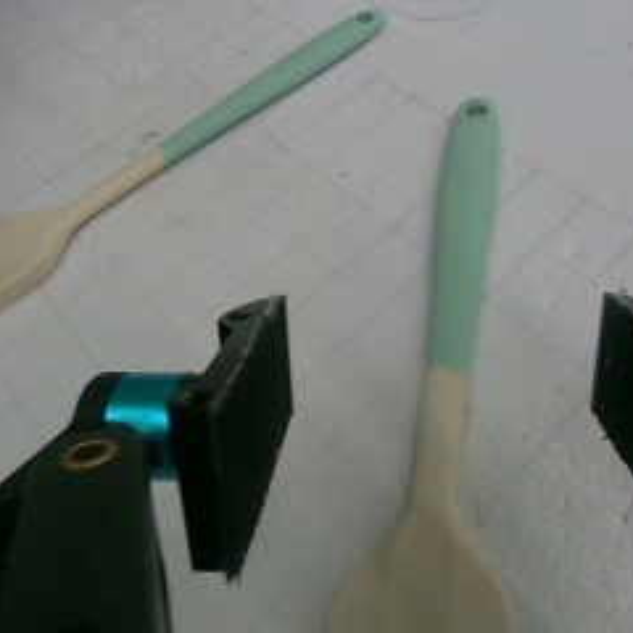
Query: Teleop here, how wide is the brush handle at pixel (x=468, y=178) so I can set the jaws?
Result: 1.3 cm
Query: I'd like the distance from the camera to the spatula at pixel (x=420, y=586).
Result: 13.0 cm
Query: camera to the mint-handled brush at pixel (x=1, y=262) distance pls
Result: 18.8 cm
